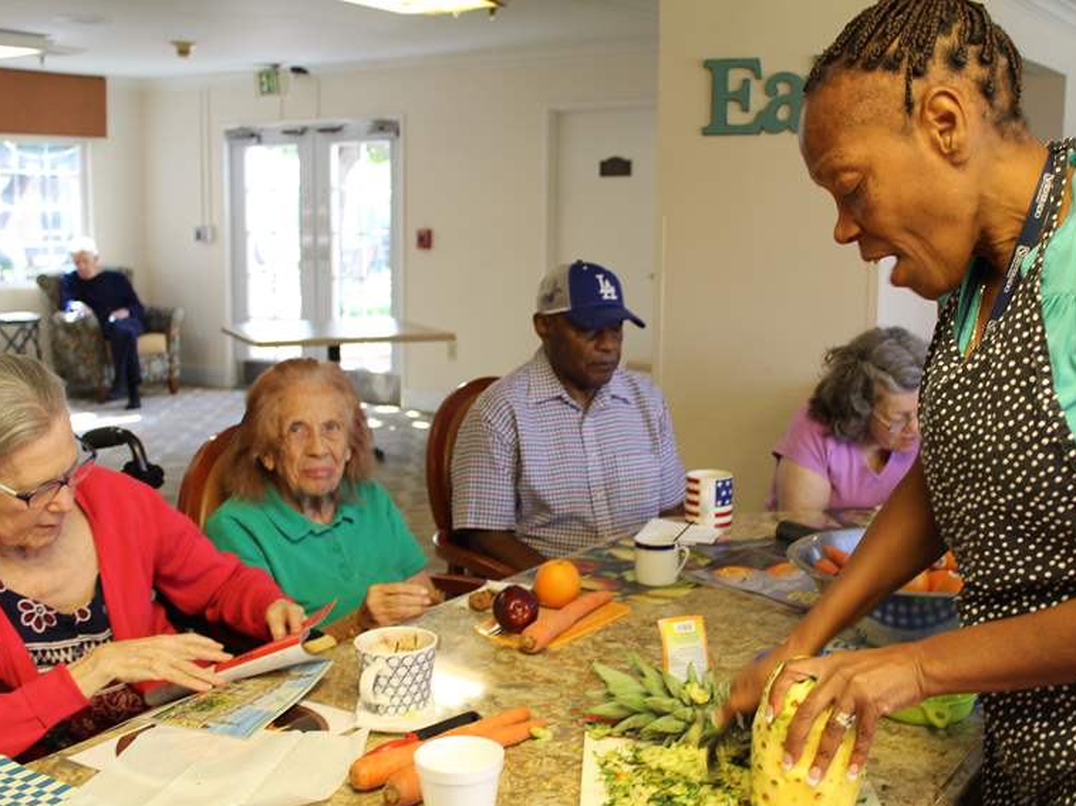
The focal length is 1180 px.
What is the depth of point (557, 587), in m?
1.92
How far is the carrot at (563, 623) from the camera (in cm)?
178.2
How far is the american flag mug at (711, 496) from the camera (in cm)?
245.9
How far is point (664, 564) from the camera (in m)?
2.09
